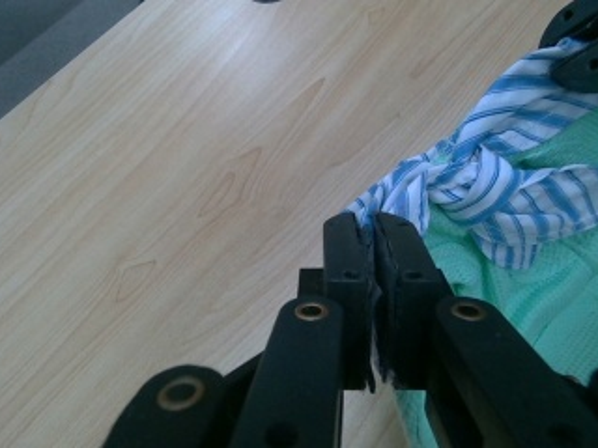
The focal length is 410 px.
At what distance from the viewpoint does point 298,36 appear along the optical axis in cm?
31.2

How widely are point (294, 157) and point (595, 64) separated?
178 mm

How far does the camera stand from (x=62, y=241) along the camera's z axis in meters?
0.267

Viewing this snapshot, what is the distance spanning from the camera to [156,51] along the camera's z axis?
327mm

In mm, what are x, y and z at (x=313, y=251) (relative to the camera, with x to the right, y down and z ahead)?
(9, 16, 240)

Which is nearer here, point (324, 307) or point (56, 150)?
point (324, 307)

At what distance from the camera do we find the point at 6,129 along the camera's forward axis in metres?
0.314

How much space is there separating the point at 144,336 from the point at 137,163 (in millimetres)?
119

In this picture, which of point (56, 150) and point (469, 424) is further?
point (56, 150)

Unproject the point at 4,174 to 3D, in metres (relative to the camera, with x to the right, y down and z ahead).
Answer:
(-0.206, -0.035, 0.297)

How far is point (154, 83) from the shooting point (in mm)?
313

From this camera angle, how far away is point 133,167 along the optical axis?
0.930 ft

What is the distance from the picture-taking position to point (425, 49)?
0.950ft

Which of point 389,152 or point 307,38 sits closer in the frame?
point 389,152

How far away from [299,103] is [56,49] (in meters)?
1.137

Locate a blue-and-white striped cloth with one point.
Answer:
[496, 183]

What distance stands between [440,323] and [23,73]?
135.2 cm

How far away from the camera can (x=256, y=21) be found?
325 mm
